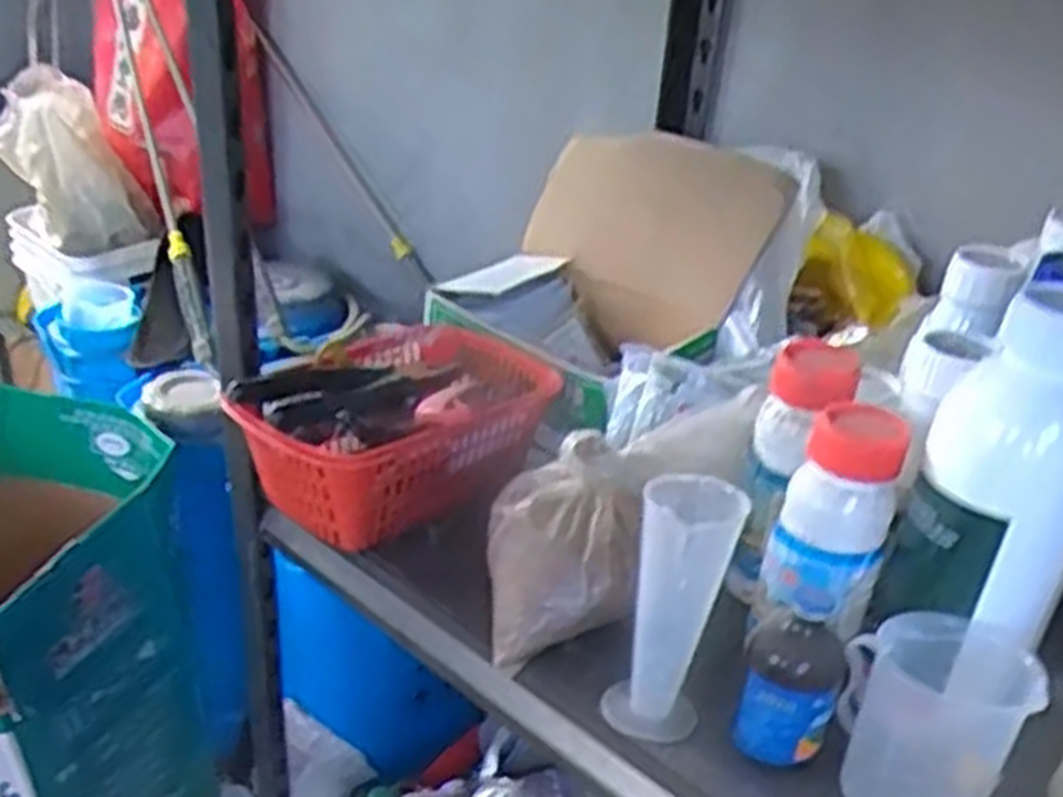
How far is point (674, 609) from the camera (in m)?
0.571
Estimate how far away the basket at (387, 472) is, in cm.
77.7
